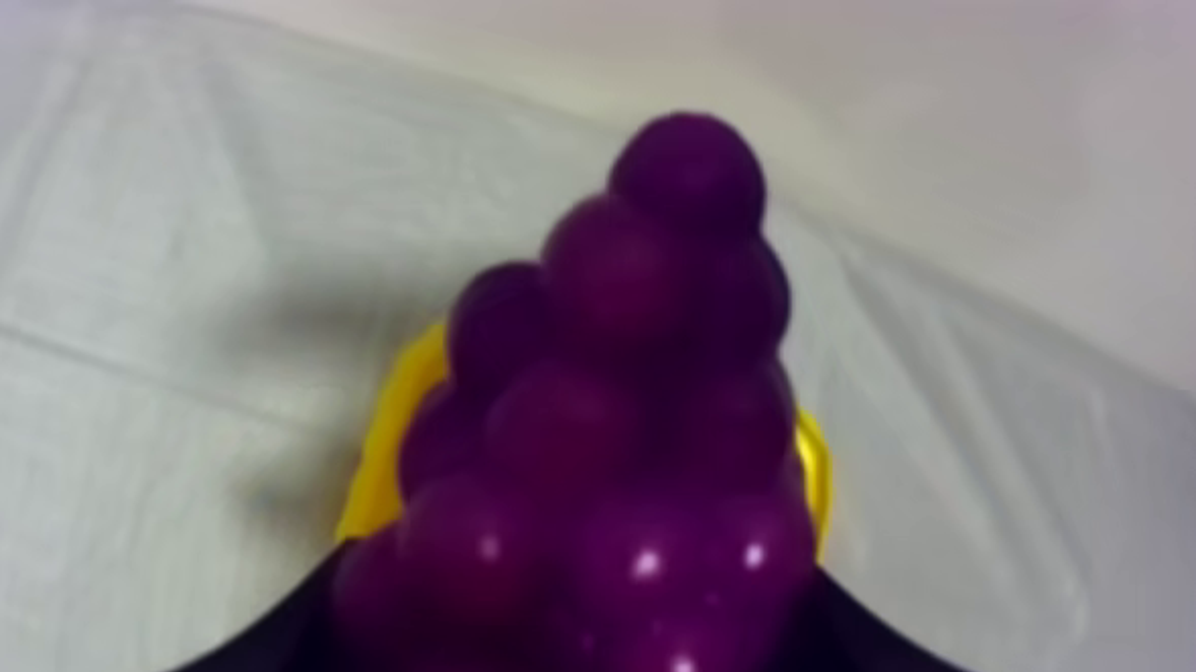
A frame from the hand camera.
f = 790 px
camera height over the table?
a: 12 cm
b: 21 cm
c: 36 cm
c
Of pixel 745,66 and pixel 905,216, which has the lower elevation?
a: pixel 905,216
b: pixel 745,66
a
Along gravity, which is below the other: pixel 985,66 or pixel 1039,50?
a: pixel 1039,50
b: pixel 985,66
b
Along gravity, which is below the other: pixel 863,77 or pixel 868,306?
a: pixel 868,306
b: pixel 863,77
a
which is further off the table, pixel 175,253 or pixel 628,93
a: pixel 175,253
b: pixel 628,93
b
